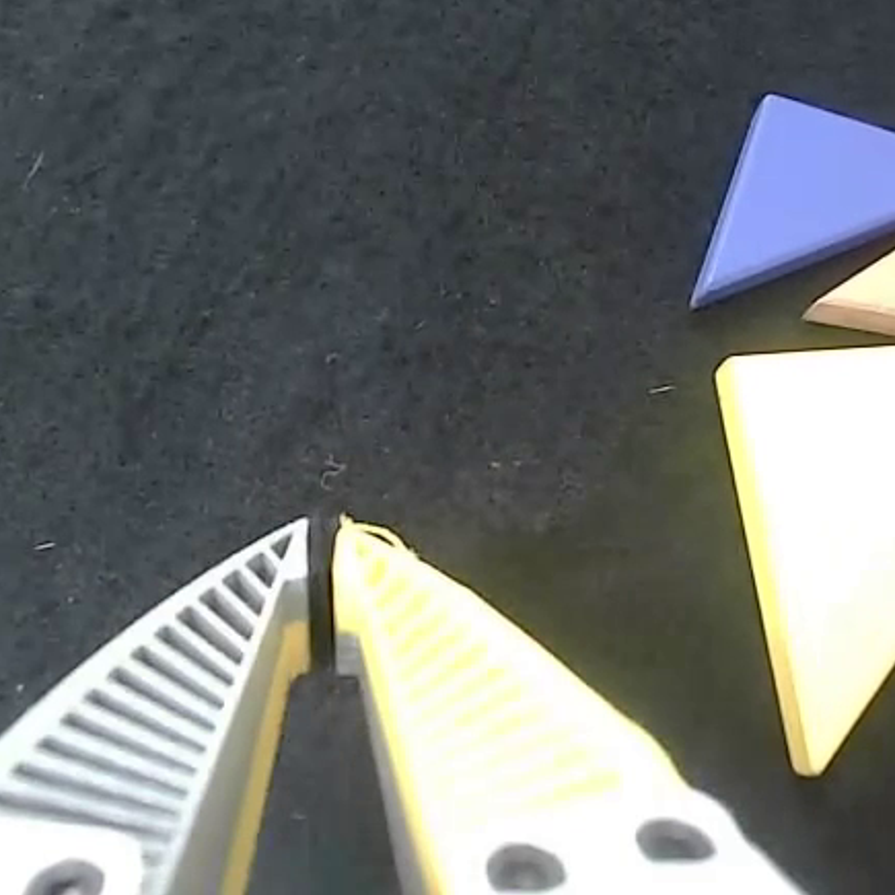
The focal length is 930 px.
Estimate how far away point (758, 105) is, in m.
0.187
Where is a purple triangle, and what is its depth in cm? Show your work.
Location: (821, 190)
Edge pixels: (791, 99), (849, 248)
Apparent size = √((849 - 791)² + (248 - 99)²) = 160 px
Real size ≈ 3.0 cm
Depth = focal length · real size / apparent size = 930 · 3.0 / 160 = 17.4 cm
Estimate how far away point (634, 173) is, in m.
0.182
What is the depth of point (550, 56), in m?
0.191
